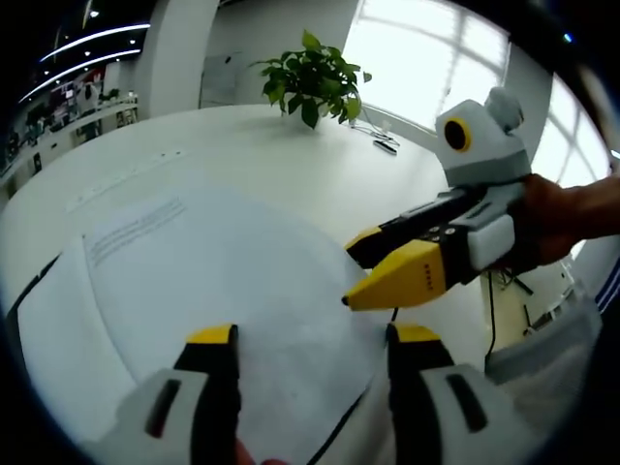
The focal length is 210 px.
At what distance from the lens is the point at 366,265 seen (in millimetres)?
172

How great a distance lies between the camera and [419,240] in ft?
0.32

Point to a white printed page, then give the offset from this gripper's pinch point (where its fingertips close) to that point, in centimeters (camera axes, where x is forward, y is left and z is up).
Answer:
(195, 281), offset (2.5, 9.7, 1.9)

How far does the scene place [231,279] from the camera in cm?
15.2

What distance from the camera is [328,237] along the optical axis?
0.22 metres

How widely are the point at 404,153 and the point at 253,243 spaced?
896 mm

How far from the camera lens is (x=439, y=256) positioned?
0.265 ft

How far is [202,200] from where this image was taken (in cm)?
22.4

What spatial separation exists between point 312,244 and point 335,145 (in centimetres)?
47.0

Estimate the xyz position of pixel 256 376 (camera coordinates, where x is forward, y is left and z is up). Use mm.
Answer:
(101, 35, -89)

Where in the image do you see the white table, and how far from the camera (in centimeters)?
(290, 166), 37.4 centimeters

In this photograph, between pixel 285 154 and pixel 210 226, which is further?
pixel 285 154

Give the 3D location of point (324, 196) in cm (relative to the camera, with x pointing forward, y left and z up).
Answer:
(31.2, -1.7, 5.6)

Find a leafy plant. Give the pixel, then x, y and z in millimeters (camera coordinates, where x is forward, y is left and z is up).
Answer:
[312, 78], at (521, 2, 493)

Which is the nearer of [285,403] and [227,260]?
[285,403]

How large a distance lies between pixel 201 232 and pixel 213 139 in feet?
1.19

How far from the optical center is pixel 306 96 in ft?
1.77

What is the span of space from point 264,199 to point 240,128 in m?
0.42

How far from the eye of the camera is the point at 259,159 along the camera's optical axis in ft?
1.22

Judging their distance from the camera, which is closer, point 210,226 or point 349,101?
point 210,226
